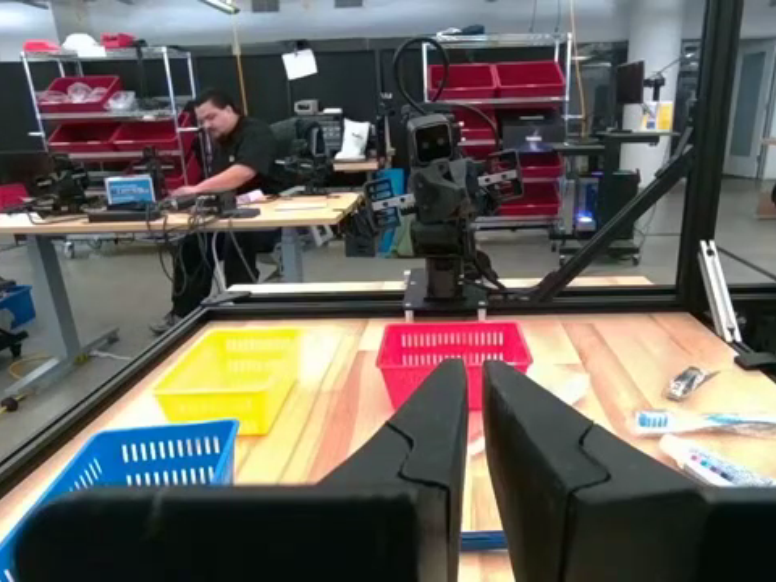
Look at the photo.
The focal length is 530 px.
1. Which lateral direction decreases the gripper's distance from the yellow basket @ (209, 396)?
left
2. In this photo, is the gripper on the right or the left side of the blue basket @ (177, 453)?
right
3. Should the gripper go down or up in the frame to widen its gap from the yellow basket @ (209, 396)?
up
